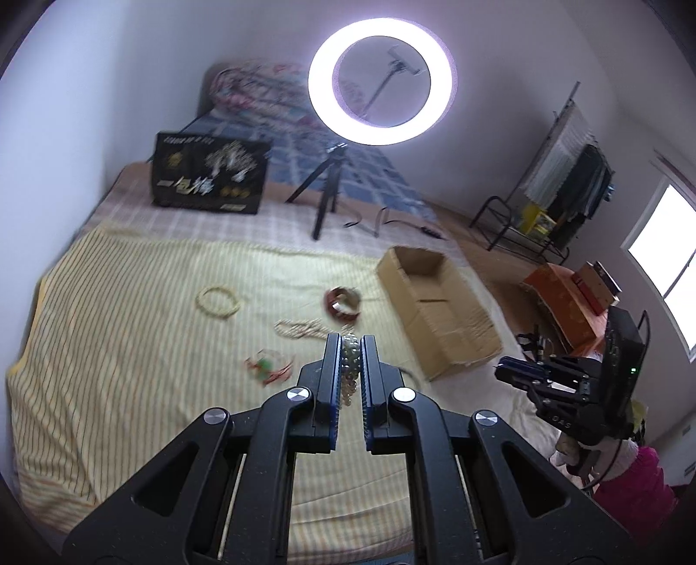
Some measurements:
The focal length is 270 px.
Please compute the straight-line distance between the point at (426, 124) and the point at (365, 89). In centimetres, please.
Answer:
127.3 centimetres
how far is the point at (412, 159) from the point at (574, 267) in real life
In centimetres, please.
Answer:
238.4 centimetres
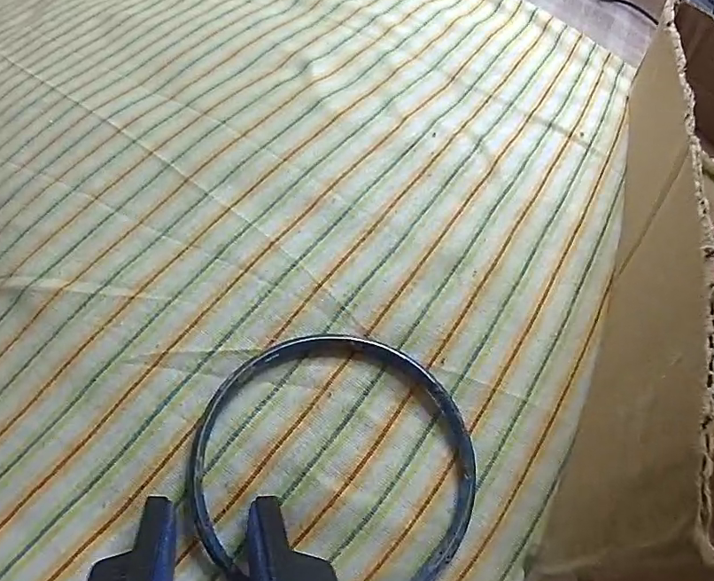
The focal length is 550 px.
Please compute the straight-line distance between the point at (539, 58) and the point at (526, 22). In centimetres, please.
Answer:
3.7 centimetres
how far is the point at (602, 322) from the point at (541, 58) in real life
In centimetres, please.
Answer:
15.2 centimetres
